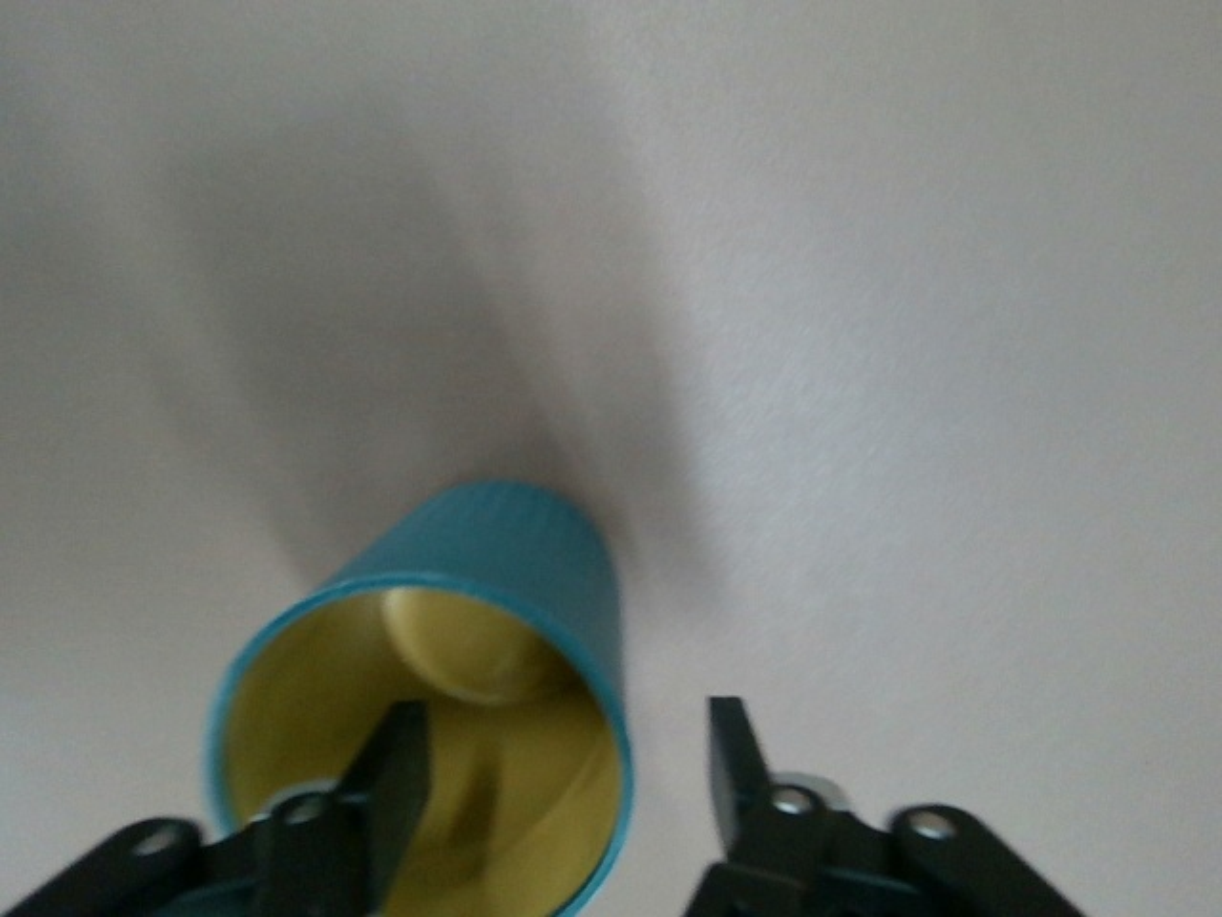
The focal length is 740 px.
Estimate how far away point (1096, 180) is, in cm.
20.6
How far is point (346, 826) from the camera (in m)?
0.11
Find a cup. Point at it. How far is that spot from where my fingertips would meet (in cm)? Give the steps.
Where the fingertips would meet: at (567, 730), depth ≈ 16.4 cm
Cup: at (524, 807), depth ≈ 17.1 cm
Forward = object depth - fingertip depth = 17.1 - 16.4 = 0.7 cm
Right of the fingertips ≈ -1.0 cm
Down from the fingertips ≈ 2.1 cm
Straight-line distance = √(forward² + right² + down²) = √(0.7² + (-1.0)² + 2.1²) = 2.4 cm
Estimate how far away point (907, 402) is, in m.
0.22
